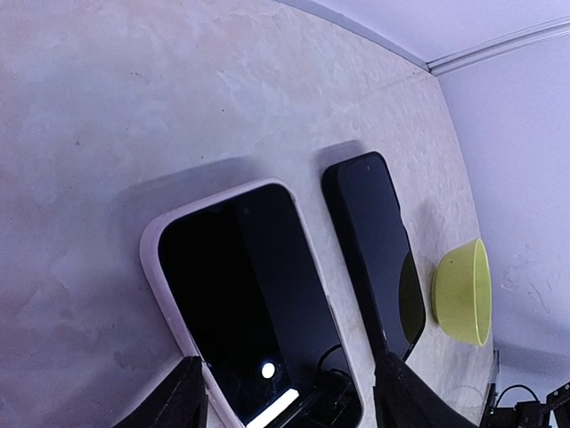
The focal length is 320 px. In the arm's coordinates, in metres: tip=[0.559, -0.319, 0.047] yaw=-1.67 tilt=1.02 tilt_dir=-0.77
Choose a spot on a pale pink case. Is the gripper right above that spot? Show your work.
Pale pink case: pixel (149, 251)
Where the gripper would land: (247, 361)
Offset right in the image ≈ -0.038 m
Offset up in the image ≈ 0.038 m
Image right, in the arm's axes = (cos(yaw), sin(yaw)) = (cos(-1.67), sin(-1.67)) = (-0.099, -0.995)
Image up, in the arm's axes = (-sin(yaw), cos(yaw)) = (0.995, -0.099)
Move = offset right · image right + offset up · image up = -0.038 · (-0.099, -0.995) + 0.038 · (0.995, -0.099) = (0.042, 0.034) m
Goal = tip + move = (0.559, -0.319) + (0.042, 0.034) = (0.601, -0.285) m
Length of the move = √(0.042² + 0.034²) = 0.054 m
Lined up (within 0.02 m)? 0.054 ≥ 0.02, so no
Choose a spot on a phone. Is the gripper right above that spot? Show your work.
Phone: pixel (240, 285)
Where the gripper would land: (247, 361)
Offset right in the image ≈ -0.003 m
Offset up in the image ≈ 0.029 m
Image right, in the arm's axes = (cos(yaw), sin(yaw)) = (cos(-1.67), sin(-1.67)) = (-0.099, -0.995)
Image up, in the arm's axes = (-sin(yaw), cos(yaw)) = (0.995, -0.099)
Move = offset right · image right + offset up · image up = -0.003 · (-0.099, -0.995) + 0.029 · (0.995, -0.099) = (0.029, 0.000) m
Goal = tip + move = (0.559, -0.319) + (0.029, 0.000) = (0.588, -0.319) m
Length of the move = √(0.029² + 0.000²) = 0.029 m
Lined up (within 0.02 m)? 0.029 ≥ 0.02, so no
